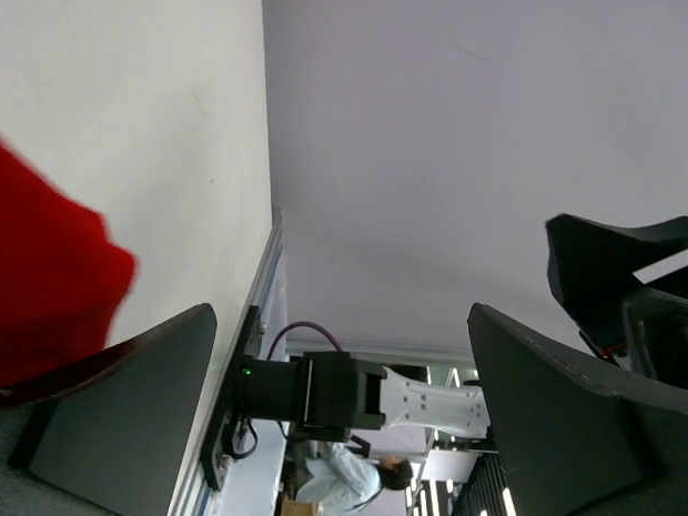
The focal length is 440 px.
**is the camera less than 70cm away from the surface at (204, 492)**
Yep

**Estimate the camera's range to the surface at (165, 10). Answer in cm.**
24.6cm

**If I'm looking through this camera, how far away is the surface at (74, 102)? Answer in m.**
0.174m

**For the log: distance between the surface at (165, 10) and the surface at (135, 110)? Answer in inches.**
2.8in

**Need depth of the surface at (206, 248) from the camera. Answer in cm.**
35.1cm

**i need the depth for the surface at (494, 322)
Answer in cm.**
12.4cm

